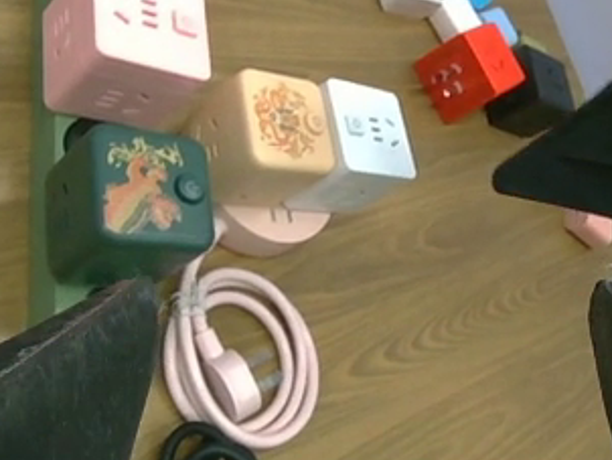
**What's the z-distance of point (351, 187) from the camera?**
Somewhere near 46.2 cm.

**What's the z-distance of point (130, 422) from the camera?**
Somewhere near 14.3 cm.

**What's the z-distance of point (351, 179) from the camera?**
Somewhere near 44.7 cm.

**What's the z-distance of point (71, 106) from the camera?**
Somewhere near 39.9 cm.

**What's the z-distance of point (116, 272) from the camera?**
Somewhere near 36.9 cm.

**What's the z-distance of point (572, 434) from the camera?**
Somewhere near 63.5 cm.

